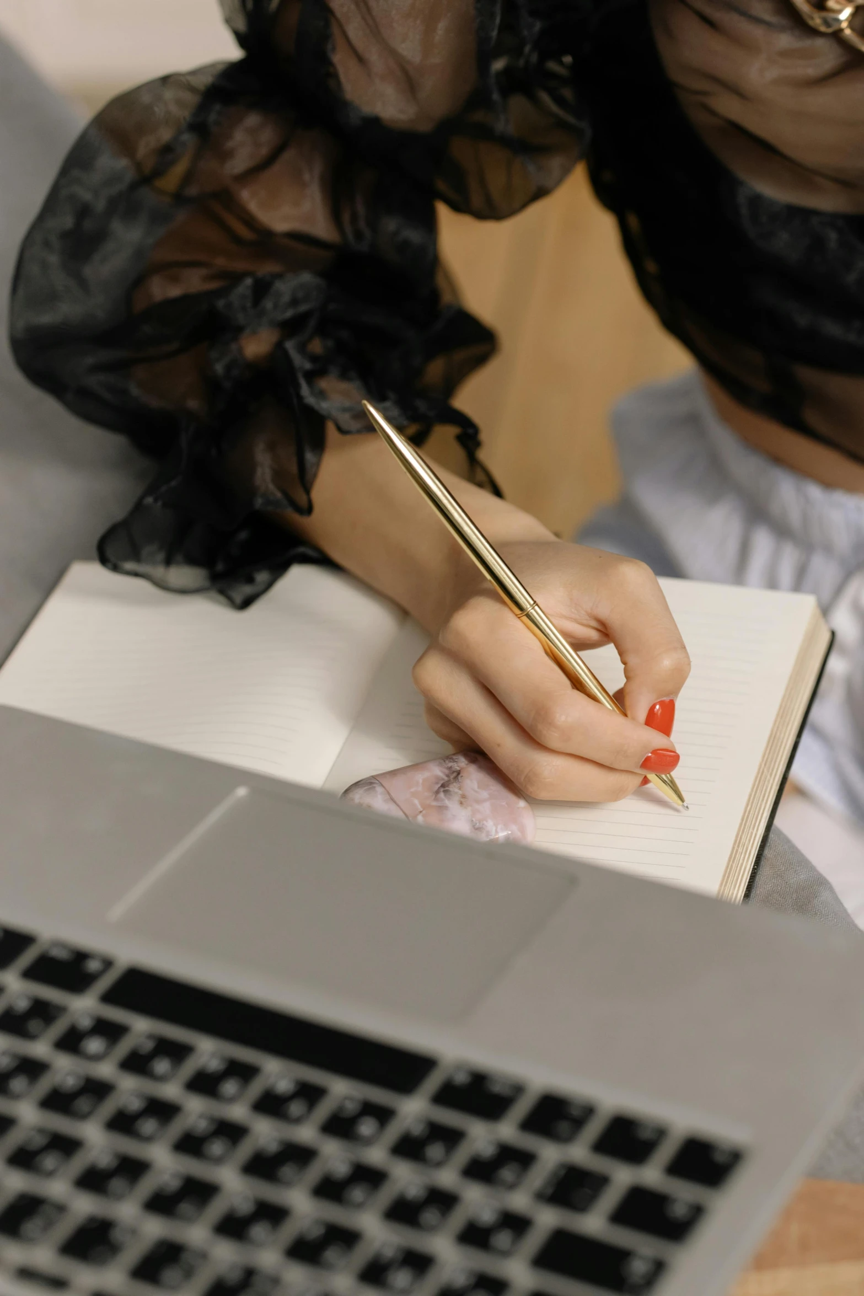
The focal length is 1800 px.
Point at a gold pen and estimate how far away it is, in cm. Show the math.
Location: (506, 583)
Edges: (363, 405), (685, 809)
Size in the image = sqrt((685 - 363)^2 + (809 - 405)^2) = 517 px
Actual size ≈ 14.2 cm
Depth = focal length * actual size / size in the image = 1800 * 14.2 / 517 = 49.4 cm
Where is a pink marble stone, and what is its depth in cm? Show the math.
Location: (451, 797)
Edges: (346, 788), (532, 813)
Size in the image = sqrt((532 - 346)^2 + (813 - 788)^2) = 188 px
Actual size ≈ 5.1 cm
Depth = focal length * actual size / size in the image = 1800 * 5.1 / 188 = 48.8 cm
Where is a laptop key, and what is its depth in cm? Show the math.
Location: (657, 1213)
Edges: (616, 1207), (697, 1220)
Size in the image = sqrt((697 - 616)^2 + (1220 - 1207)^2) = 82 px
Actual size ≈ 1.6 cm
Depth = focal length * actual size / size in the image = 1800 * 1.6 / 82 = 35.1 cm
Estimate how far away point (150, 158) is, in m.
0.590
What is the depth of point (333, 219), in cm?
60.5
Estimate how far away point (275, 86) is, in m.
0.592
